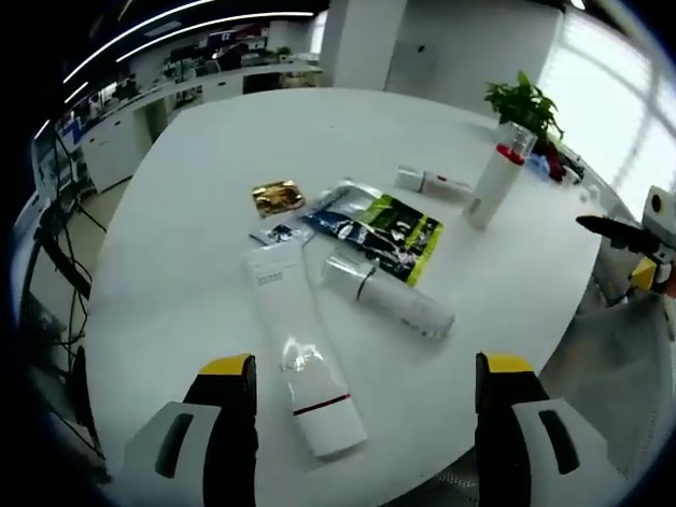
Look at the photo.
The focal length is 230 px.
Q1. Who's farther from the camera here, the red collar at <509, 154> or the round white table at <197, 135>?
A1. round white table

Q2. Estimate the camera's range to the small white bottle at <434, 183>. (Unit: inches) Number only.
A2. 12.2

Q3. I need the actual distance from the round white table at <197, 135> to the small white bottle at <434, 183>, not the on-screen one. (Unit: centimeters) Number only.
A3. 55.3

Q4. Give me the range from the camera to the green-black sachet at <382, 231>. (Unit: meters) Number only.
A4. 0.258

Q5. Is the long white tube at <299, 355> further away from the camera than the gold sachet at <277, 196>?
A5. No.

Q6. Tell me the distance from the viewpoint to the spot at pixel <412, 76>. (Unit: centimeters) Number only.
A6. 227.0

